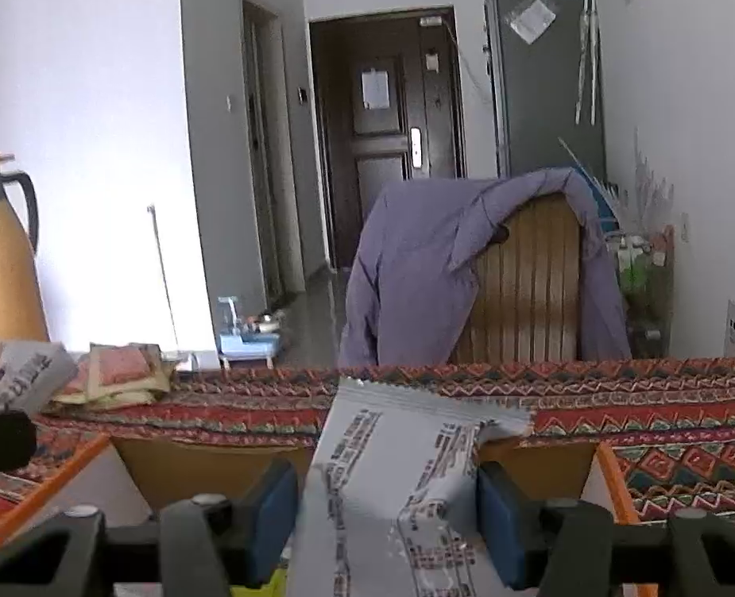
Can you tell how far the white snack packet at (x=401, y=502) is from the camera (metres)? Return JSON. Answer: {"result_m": 0.13}
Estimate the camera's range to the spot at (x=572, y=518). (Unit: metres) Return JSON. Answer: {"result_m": 0.09}
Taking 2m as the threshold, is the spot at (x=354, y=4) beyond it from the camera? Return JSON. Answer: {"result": true}
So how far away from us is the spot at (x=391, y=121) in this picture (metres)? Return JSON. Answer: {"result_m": 4.61}
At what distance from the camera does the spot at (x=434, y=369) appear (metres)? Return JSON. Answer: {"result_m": 0.63}
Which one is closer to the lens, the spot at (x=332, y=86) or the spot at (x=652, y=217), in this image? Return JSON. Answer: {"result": "spot at (x=652, y=217)"}
